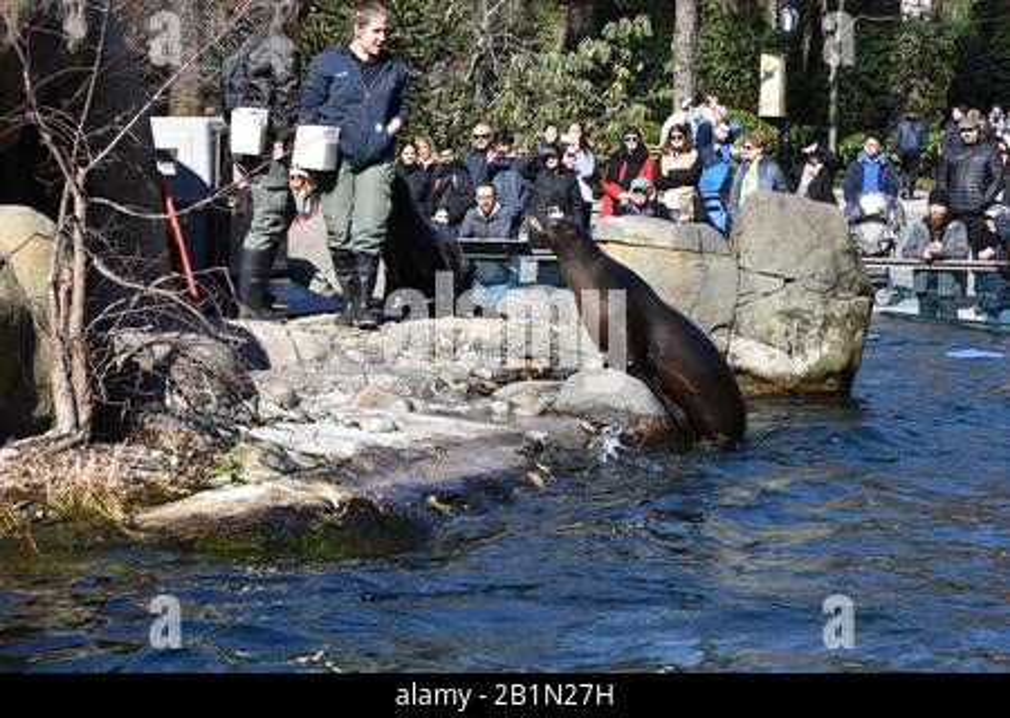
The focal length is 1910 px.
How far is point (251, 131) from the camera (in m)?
11.594
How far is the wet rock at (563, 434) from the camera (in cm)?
1040.6
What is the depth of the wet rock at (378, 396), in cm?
1034.4
